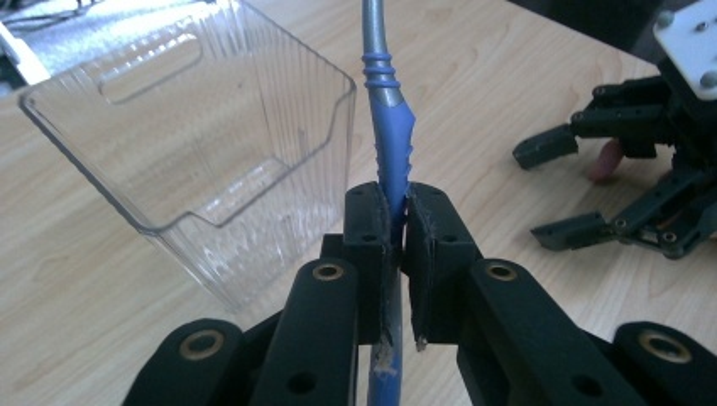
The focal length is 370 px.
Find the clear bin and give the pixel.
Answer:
[212, 134]

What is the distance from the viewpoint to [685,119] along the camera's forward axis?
0.197 metres

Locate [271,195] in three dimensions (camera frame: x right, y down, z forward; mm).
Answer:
(-39, -4, 163)

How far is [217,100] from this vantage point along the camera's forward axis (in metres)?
0.216

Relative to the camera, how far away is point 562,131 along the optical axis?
25.0cm

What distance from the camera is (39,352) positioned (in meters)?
0.199

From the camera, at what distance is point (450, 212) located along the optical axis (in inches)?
3.49

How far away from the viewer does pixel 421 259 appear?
0.268ft

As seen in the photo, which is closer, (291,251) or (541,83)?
(291,251)

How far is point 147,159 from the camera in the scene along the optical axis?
20.3 centimetres

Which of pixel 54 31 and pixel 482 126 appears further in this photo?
pixel 54 31

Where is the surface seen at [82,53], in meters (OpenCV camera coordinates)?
(-0.964, -0.523, 1.268)

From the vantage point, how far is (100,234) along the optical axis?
0.240m

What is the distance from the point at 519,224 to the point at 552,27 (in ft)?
0.874

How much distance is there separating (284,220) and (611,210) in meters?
0.228

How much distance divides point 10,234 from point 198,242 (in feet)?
0.625

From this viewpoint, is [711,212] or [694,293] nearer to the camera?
[711,212]

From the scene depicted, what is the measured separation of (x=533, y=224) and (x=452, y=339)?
7.74 inches
